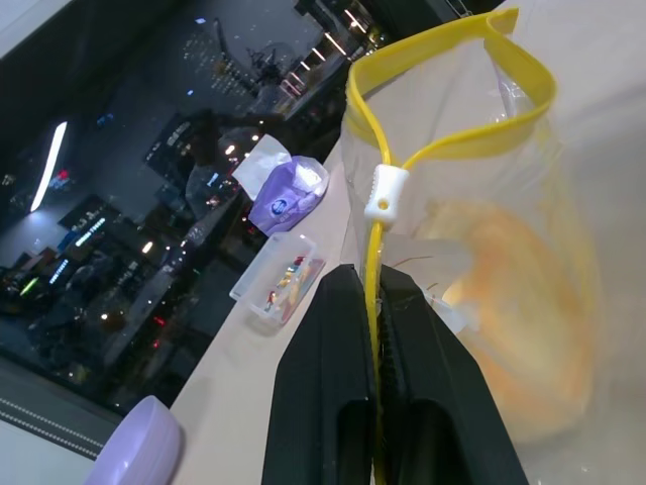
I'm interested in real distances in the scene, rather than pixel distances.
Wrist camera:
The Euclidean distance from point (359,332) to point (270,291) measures 16.9 in.
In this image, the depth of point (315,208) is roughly 23.2 in.
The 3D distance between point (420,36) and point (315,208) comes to 18.4 in.
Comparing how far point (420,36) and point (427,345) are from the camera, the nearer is point (427,345).
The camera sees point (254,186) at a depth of 25.8 in.
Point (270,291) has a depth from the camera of 19.3 in.
